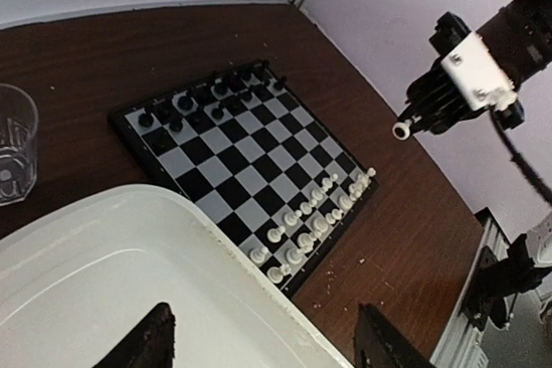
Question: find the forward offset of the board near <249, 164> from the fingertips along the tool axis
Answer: Something like 11.8 inches.

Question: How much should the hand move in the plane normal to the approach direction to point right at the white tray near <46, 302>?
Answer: It's 7.3 inches left and 5.0 inches down.

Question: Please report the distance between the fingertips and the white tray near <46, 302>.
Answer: About 9.5 inches.

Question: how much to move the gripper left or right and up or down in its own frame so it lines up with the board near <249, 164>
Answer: The alignment correction needed for the board near <249, 164> in gripper coordinates is 0.8 inches left and 4.0 inches down.

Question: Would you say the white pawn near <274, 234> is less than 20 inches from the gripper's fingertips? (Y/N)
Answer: Y

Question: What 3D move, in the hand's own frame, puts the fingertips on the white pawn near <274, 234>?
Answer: Shift 0.4 inches right, 5.8 inches down and 8.7 inches forward.

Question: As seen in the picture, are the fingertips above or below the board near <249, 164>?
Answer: In the picture, the fingertips are below the board near <249, 164>.

